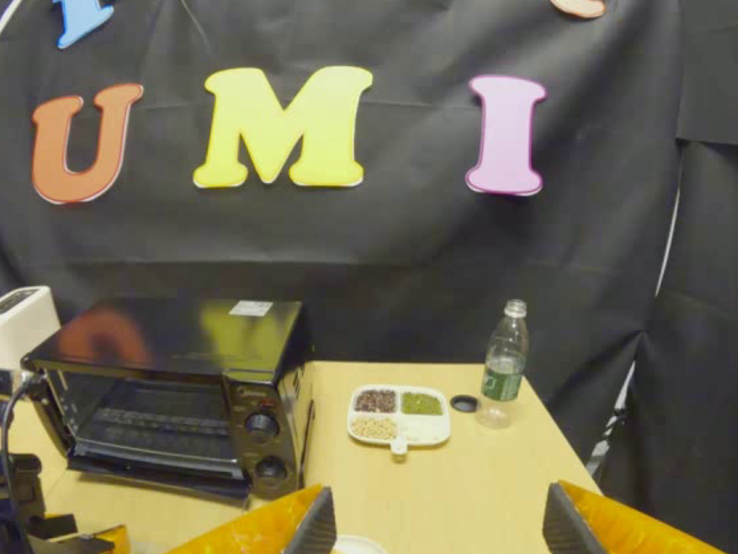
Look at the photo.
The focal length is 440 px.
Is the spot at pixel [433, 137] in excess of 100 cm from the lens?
no
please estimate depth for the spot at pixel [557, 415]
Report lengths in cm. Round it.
About 97 cm from the camera.
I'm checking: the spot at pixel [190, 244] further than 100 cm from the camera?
no
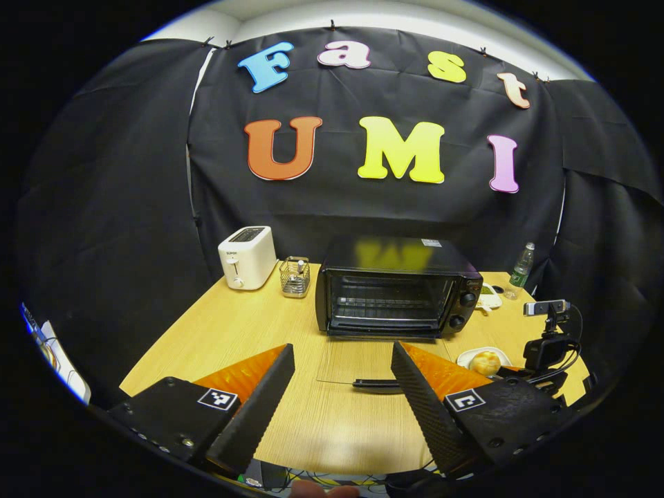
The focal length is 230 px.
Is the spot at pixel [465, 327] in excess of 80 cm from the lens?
no
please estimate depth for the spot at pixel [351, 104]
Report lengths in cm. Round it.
About 68 cm from the camera.
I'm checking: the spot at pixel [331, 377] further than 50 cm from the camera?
no
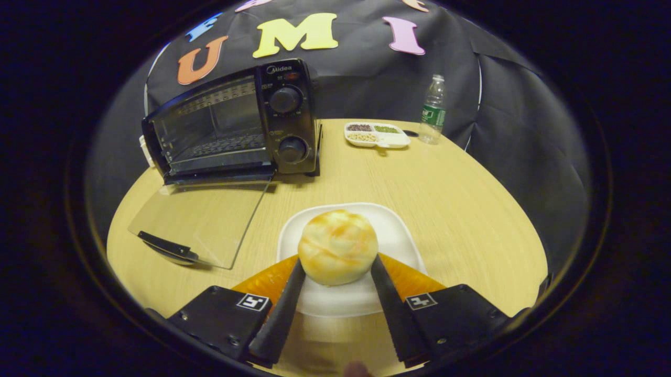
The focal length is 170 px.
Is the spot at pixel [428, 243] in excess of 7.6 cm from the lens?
yes
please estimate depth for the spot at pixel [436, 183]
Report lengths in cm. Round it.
About 24 cm from the camera.
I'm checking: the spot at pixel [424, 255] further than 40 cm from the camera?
no
